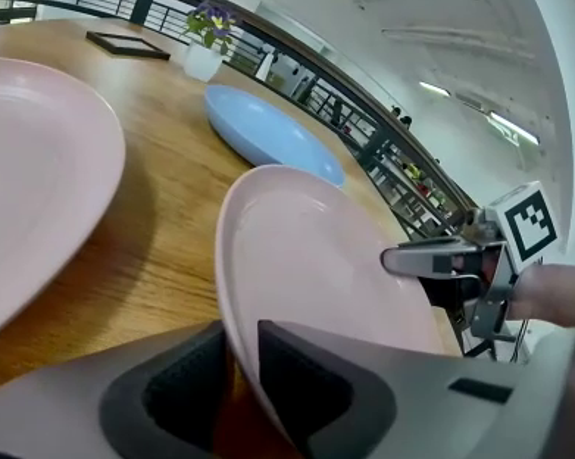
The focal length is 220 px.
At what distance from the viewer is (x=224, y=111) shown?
295 mm

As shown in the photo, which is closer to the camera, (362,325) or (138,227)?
(138,227)

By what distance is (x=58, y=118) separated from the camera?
9.6 cm

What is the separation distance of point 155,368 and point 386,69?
7.199 metres

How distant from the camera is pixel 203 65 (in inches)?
13.74

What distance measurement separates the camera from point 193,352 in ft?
0.235

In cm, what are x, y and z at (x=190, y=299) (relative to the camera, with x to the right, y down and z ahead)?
(-5.3, 4.0, 11.3)

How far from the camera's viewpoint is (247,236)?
0.483 feet

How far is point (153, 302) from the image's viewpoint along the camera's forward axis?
98 mm

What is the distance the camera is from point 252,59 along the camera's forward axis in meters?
4.803

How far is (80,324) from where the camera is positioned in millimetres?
67

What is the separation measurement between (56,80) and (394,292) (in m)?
0.362

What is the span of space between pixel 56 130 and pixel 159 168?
3.41 inches

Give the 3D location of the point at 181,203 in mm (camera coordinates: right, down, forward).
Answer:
(-78, -19, 151)

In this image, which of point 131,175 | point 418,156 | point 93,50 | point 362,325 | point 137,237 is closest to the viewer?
point 137,237

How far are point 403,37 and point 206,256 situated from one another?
6.923 m

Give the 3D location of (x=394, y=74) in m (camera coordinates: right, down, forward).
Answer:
(3.120, -4.109, 5.163)

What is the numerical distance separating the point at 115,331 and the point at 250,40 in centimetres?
685.6

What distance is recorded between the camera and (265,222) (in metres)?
0.160

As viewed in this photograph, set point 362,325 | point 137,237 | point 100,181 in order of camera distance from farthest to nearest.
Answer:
point 362,325 > point 137,237 > point 100,181

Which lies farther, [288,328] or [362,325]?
[362,325]

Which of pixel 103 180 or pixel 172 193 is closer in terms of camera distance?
pixel 103 180

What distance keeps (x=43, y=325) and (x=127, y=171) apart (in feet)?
0.391
